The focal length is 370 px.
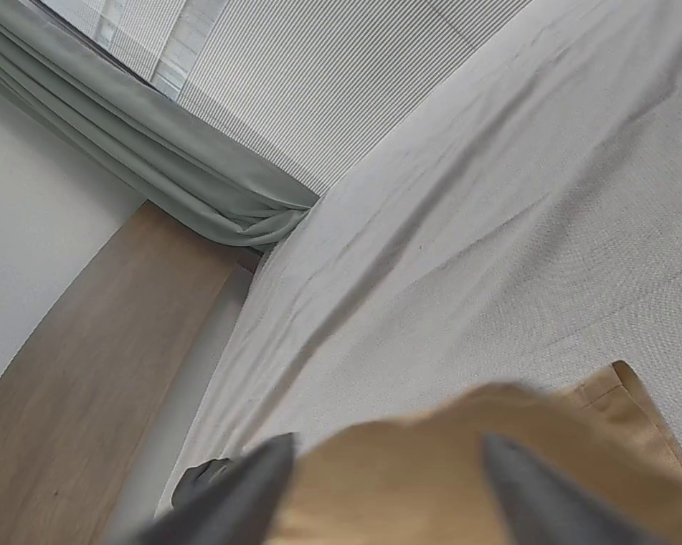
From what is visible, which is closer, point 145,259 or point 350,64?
point 350,64

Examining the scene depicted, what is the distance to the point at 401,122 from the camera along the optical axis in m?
0.955

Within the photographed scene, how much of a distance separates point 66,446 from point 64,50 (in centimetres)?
114.9

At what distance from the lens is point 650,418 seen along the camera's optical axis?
13.5cm

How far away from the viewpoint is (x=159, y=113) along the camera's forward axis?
1058 millimetres

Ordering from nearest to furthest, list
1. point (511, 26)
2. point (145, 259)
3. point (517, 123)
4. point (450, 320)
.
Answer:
point (450, 320) < point (517, 123) < point (511, 26) < point (145, 259)

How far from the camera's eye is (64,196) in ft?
3.582

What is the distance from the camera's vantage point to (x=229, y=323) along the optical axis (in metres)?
1.251

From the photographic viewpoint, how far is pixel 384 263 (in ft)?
1.619

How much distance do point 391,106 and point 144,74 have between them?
0.878 m

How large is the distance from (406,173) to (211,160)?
73.5 cm

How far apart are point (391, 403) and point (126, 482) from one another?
85.3cm

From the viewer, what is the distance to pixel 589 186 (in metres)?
0.254

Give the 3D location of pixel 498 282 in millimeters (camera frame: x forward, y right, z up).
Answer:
(294, 131, -9)

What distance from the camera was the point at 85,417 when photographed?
0.819m

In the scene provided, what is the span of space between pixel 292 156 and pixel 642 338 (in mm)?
1197

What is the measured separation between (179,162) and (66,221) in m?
0.421

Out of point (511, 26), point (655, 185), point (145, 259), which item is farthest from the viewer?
point (145, 259)

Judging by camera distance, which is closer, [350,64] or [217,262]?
[350,64]

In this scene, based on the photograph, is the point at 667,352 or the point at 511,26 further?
the point at 511,26

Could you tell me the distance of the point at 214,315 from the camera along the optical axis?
1230mm

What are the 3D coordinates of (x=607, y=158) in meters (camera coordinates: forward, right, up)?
(0.248, 0.217, 0.091)

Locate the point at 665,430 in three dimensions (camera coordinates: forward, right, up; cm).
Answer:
(12.9, 14.9, -7.8)
